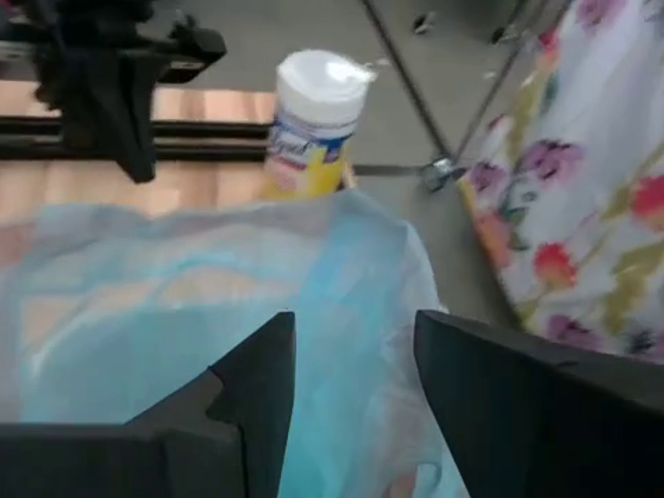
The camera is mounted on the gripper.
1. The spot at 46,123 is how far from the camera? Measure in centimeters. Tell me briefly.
Estimated at 64.6 centimetres.
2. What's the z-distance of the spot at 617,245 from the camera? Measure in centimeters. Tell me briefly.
Looks like 114.0 centimetres.
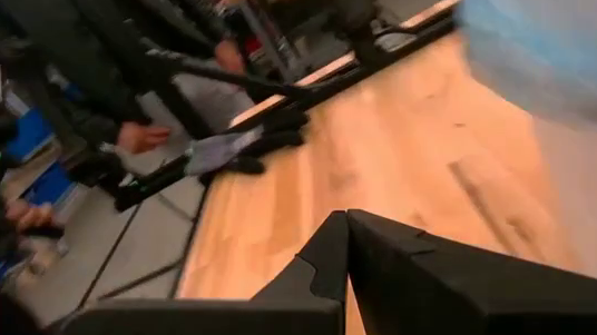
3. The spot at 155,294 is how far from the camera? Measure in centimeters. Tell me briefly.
Estimated at 202.5 centimetres.
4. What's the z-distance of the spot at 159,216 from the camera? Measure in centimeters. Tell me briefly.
Looks like 285.1 centimetres.
